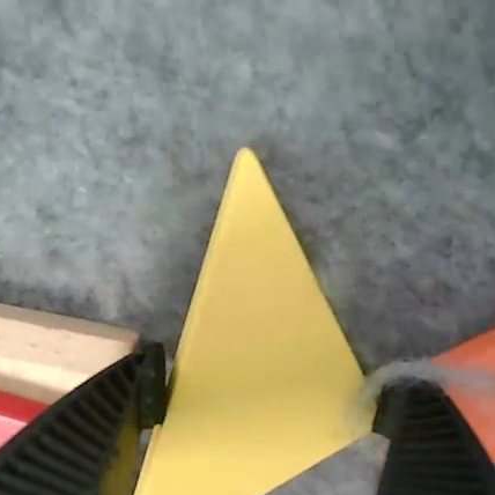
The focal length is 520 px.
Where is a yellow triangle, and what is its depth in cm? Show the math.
Position in the image: (268, 376)
Endpoints: (178, 350), (351, 401)
Size in pixels = sqrt((351 - 178)^2 + (401 - 350)^2) = 180 px
True size ≈ 4.2 cm
Depth = focal length * true size / size in pixels = 520 * 4.2 / 180 = 12.1 cm
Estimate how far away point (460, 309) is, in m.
0.122
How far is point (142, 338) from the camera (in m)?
0.132
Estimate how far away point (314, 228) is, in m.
0.122
